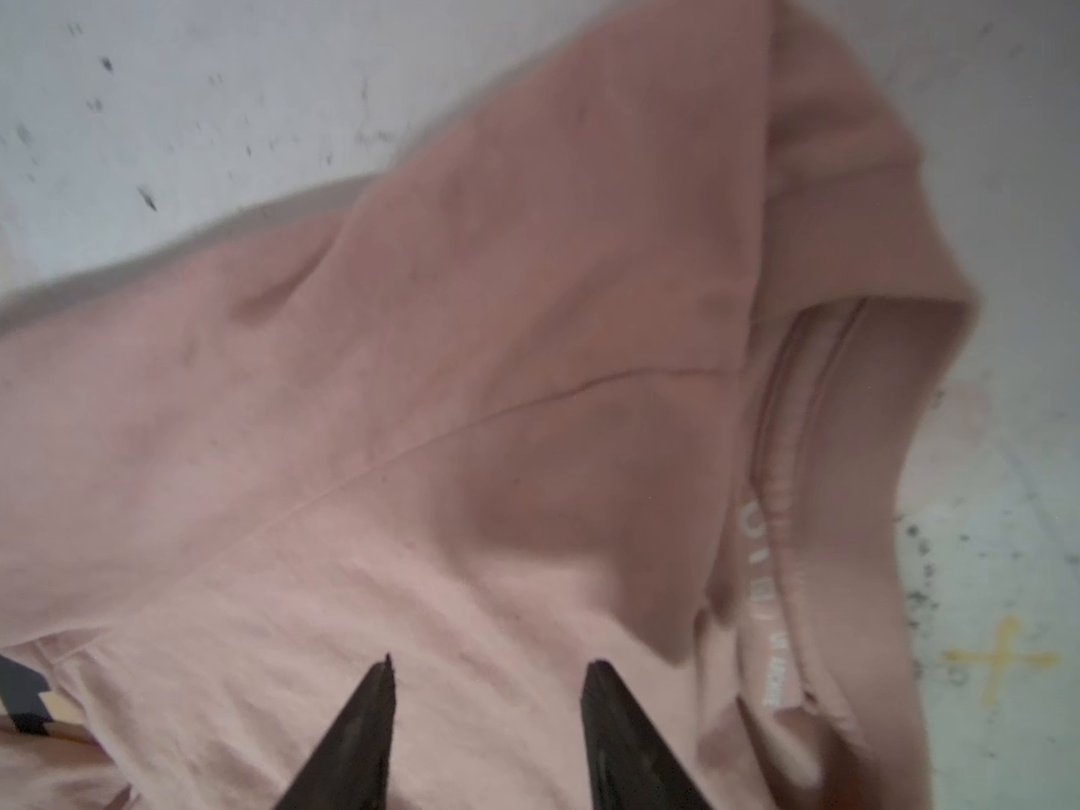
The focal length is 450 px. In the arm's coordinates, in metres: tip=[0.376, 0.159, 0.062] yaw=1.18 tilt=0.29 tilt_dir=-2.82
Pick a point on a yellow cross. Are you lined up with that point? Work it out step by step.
Yellow cross: at (999, 659)
Going straight down, the gripper lands at: (506, 596)
Error right in the picture ≈ 0.131 m
Error up in the picture ≈ -0.014 m
Picture right, in the arm's axes = (cos(yaw), sin(yaw)) = (cos(1.18), sin(1.18)) = (0.381, 0.925)
Picture up, in the arm's axes = (-sin(yaw), cos(yaw)) = (-0.925, 0.381)
Move = error right · picture right + error up · picture up = 0.131 · (0.381, 0.925) + (-0.014) · (-0.925, 0.381) = (0.063, 0.116) m
New position = tip + move = (0.376, 0.159) + (0.063, 0.116) = (0.439, 0.275) m
Distance to move = √(0.063² + 0.116²) = 0.132 m
Lined up (within 0.02 m)? 0.132 ≥ 0.02, so no
